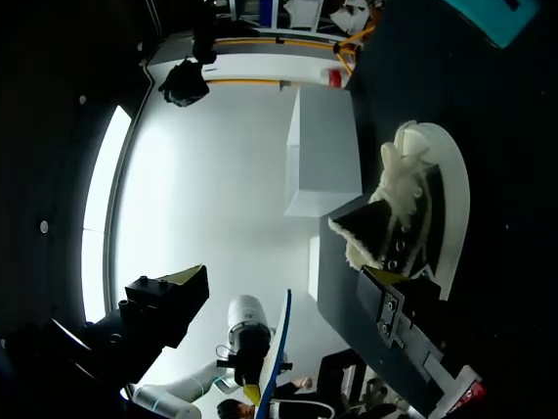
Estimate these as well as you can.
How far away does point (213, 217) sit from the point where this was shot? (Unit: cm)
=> roughly 164.7 centimetres
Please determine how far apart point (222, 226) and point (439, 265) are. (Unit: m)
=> roughly 1.613 metres
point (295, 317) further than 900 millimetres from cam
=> yes
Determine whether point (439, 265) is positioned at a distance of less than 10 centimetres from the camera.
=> no
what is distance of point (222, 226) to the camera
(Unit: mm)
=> roughly 1638 millimetres
